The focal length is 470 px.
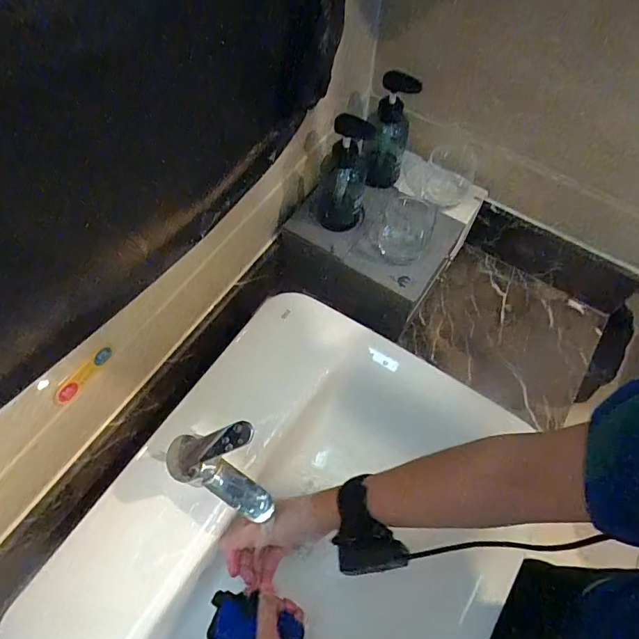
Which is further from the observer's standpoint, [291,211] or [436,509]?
[291,211]

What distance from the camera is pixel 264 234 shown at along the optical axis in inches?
27.85

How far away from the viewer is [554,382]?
735 mm

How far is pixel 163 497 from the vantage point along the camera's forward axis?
542 millimetres

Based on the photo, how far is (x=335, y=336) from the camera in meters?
0.663

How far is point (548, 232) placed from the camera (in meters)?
0.759

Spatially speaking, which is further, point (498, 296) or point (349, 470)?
point (498, 296)

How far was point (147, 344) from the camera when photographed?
63.9 cm

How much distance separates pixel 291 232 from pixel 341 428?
29.6 cm

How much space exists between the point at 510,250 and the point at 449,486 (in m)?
0.488

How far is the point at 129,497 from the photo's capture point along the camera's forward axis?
1.774 ft

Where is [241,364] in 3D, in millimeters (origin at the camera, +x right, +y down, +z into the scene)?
(-110, 63, 658)

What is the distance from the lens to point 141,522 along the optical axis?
532mm

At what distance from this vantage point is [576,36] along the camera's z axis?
0.477m

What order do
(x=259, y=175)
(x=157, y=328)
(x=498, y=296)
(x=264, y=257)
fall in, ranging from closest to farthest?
(x=259, y=175), (x=157, y=328), (x=264, y=257), (x=498, y=296)

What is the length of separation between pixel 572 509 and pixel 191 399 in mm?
444

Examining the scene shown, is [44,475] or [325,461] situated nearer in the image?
[44,475]

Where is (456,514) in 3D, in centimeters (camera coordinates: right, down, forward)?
(12.9, 18.3, 44.1)

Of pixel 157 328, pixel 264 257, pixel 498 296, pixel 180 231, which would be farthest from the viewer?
pixel 498 296

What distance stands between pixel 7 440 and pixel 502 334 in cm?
69.4

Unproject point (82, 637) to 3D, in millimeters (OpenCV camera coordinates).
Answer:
(-237, 318, 469)

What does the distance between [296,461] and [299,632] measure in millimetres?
221

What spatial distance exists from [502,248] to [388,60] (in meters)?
0.358
